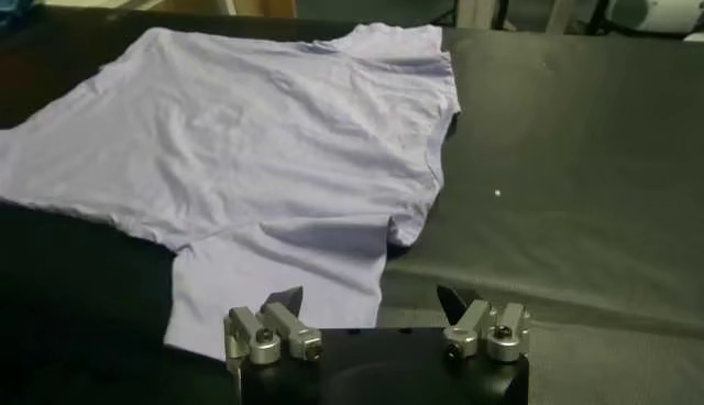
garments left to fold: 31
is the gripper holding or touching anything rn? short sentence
The gripper isn't holding anything, though I can't tell whether a fingertip is touching the shirt.

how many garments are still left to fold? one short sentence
There are 31 garments left to fold.

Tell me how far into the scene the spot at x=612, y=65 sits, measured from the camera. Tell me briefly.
Around 49.4 cm.

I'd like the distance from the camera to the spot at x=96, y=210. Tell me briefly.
That's 34.2 cm.

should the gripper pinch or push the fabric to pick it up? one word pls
Pinch

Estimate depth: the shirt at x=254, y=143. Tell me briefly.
Its depth is about 40.0 cm.

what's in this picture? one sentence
A pale lavender T-shirt lies spread out and a bit wrinkled on a dark surface, with metal gripper fingers at the bottom edge of the view.

